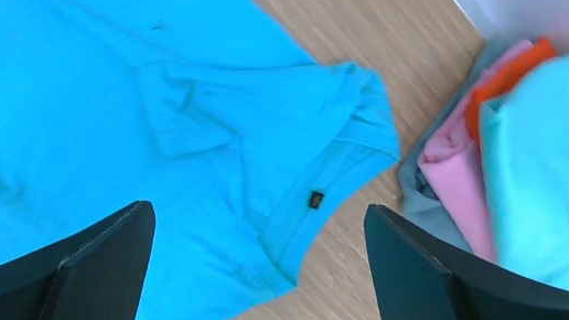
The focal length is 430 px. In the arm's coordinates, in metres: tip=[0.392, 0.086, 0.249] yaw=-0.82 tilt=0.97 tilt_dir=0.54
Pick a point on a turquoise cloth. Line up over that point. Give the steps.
Turquoise cloth: pixel (94, 72)
Where the gripper would land: (177, 199)
Gap right in the picture ≈ -0.072 m
Gap up in the picture ≈ 0.105 m
Picture right, in the arm's axes = (cos(yaw), sin(yaw)) = (cos(-0.82), sin(-0.82)) = (0.682, -0.731)
Picture up, in the arm's axes = (-sin(yaw), cos(yaw)) = (0.731, 0.682)
Move = gap right × picture right + gap up × picture up = -0.072 × (0.682, -0.731) + 0.105 × (0.731, 0.682) = (0.028, 0.124) m
Target = tip + move = (0.392, 0.086) + (0.028, 0.124) = (0.420, 0.210) m
Length of the move = √(0.028² + 0.124²) = 0.127 m
Already lined up (within 0.02 m)? 0.127 ≥ 0.02, so no
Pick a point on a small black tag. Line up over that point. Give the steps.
Small black tag: pixel (314, 201)
Where the gripper would land: (177, 199)
Gap right in the picture ≈ 0.128 m
Gap up in the picture ≈ -0.002 m
Picture right, in the arm's axes = (cos(yaw), sin(yaw)) = (cos(-0.82), sin(-0.82)) = (0.682, -0.731)
Picture up, in the arm's axes = (-sin(yaw), cos(yaw)) = (0.731, 0.682)
Move = gap right × picture right + gap up × picture up = 0.128 × (0.682, -0.731) + (-0.002) × (0.731, 0.682) = (0.086, -0.095) m
Target = tip + move = (0.392, 0.086) + (0.086, -0.095) = (0.478, -0.009) m
Length of the move = √(0.086² + (-0.095)²) = 0.128 m
Already lined up (within 0.02 m)? 0.128 ≥ 0.02, so no
